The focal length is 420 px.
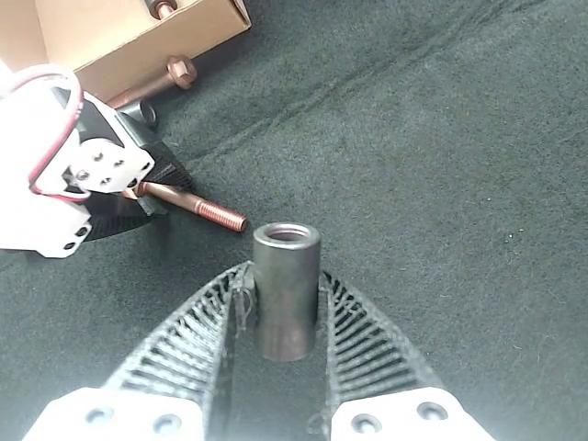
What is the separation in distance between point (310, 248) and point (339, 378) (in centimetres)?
3.8

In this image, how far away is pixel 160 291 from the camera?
0.258 meters

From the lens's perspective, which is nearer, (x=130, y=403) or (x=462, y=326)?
(x=130, y=403)

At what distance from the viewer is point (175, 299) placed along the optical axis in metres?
0.253

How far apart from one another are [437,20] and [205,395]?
0.709 feet

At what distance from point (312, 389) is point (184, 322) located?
0.445 feet

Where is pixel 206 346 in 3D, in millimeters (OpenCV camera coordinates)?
(-19, 30, 94)

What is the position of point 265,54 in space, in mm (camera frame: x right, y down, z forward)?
(-15, -95, 251)

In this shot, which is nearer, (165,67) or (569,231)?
(569,231)

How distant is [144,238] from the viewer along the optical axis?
0.266 m

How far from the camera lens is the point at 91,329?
0.886ft

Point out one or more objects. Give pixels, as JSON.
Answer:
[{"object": "sleeve", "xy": [286, 241]}]

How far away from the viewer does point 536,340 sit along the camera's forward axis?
0.601ft

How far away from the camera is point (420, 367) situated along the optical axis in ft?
0.289

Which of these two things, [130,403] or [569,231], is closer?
[130,403]

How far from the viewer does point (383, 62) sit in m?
0.227

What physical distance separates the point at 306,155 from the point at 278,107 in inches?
1.37

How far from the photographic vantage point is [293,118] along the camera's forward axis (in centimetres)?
24.1
